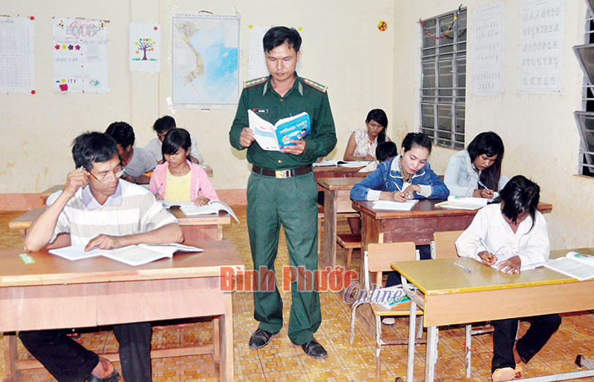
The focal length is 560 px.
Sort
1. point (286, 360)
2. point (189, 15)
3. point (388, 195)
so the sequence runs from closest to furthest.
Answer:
1. point (286, 360)
2. point (388, 195)
3. point (189, 15)

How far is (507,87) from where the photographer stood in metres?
4.80

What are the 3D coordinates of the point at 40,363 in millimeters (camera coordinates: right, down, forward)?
(-1220, 820, 2686)

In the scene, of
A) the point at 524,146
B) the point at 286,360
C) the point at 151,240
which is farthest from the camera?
the point at 524,146

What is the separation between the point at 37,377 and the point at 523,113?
154 inches

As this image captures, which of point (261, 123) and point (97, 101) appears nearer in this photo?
point (261, 123)

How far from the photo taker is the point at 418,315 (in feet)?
10.7

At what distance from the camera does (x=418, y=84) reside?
6.68 metres

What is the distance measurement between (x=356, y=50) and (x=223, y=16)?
5.76 ft

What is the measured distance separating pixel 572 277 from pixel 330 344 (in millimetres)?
1358

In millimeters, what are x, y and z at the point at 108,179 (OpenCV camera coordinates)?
(-801, -47, 2402)

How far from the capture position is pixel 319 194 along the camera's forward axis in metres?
5.46

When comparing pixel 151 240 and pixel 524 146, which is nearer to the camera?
pixel 151 240

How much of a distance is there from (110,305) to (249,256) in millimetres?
2811

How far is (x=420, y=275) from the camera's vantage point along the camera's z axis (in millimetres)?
2381

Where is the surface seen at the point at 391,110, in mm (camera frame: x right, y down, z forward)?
(1246, -1065, 7430)

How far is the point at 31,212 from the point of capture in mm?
3303

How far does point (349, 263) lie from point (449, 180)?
105 cm

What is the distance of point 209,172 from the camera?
16.6ft

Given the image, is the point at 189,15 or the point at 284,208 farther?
the point at 189,15

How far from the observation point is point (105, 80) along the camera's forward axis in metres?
6.84

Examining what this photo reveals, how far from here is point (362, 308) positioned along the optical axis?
3.55 metres

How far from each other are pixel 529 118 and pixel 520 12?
880mm
